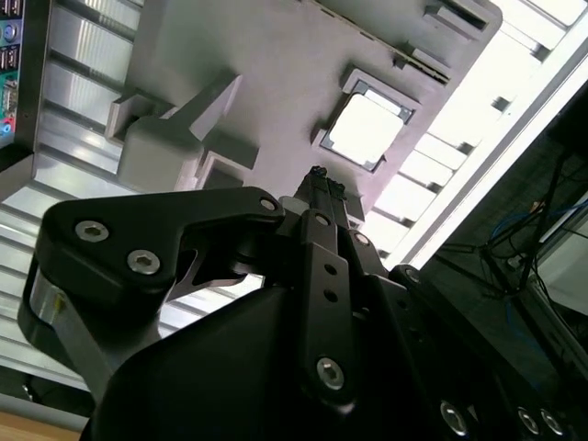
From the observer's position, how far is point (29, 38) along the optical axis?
0.796 ft

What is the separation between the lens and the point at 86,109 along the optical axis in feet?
0.94

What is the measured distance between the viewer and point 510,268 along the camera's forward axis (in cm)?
133.5

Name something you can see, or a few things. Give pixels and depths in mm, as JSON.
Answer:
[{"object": "cpu", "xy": [367, 128], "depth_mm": 263}, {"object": "fixture", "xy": [257, 65], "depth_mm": 258}]

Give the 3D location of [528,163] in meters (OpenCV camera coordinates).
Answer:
(0.766, -0.180, 1.169)

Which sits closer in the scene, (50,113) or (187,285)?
(187,285)

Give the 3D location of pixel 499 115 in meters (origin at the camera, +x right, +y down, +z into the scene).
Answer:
(0.158, -0.079, 0.276)

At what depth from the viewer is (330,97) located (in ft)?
0.88

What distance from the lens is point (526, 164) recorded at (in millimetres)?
1173

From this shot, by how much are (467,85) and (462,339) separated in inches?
9.01

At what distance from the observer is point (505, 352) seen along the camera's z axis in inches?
63.80

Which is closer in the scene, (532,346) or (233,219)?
(233,219)

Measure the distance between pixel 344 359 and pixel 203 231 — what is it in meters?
0.05

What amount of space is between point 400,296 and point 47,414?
1011mm

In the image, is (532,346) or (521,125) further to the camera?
(532,346)

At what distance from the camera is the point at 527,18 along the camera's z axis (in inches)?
9.48

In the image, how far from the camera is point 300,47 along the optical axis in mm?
251

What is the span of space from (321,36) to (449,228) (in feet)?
0.65
